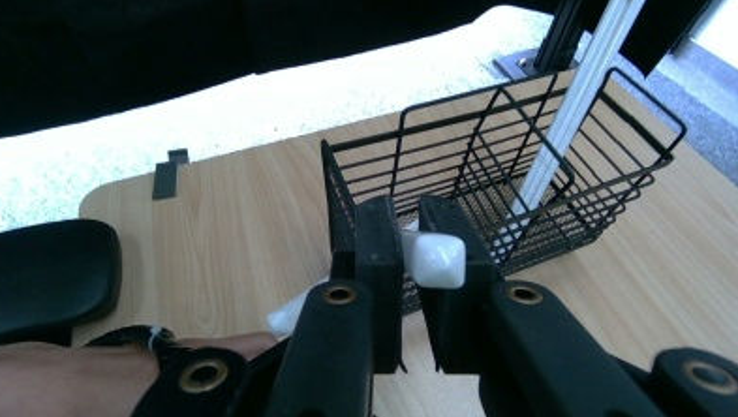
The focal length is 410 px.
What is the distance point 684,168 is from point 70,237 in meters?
0.57

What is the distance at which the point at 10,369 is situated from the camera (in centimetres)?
20.2

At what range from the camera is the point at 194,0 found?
3.067 feet

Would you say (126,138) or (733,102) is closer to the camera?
(126,138)

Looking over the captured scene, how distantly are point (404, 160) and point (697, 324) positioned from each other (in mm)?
277

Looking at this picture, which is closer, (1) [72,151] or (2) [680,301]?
(2) [680,301]

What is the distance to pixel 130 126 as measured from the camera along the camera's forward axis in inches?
52.19

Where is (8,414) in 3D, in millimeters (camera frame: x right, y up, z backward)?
(-164, -94, -186)

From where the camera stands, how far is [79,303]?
0.29 meters

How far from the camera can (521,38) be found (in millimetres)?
1626

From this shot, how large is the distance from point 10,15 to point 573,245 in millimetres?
1090

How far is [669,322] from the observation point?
31.7 cm

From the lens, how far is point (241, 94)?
1.38 metres

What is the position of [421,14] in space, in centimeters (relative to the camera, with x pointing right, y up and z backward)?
(16.2, 59.9, -124.9)

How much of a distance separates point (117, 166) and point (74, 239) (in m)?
1.06

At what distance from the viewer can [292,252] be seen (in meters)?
0.35

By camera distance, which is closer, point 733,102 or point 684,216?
point 684,216
